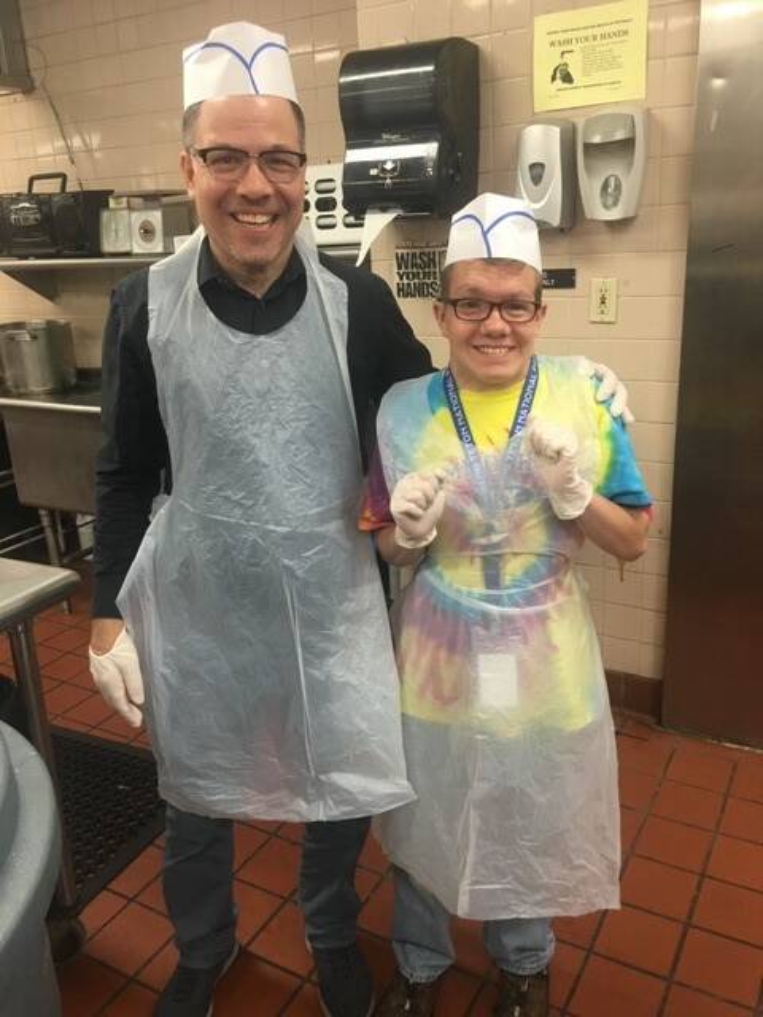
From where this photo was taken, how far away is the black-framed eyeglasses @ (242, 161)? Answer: 170.6 centimeters
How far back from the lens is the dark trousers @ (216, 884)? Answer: 203.4 centimeters
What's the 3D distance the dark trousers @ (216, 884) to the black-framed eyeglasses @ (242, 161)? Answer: 113.7 centimeters
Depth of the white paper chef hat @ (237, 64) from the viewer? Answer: 171.2 centimeters
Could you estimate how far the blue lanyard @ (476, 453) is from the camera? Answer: 177.4 centimeters
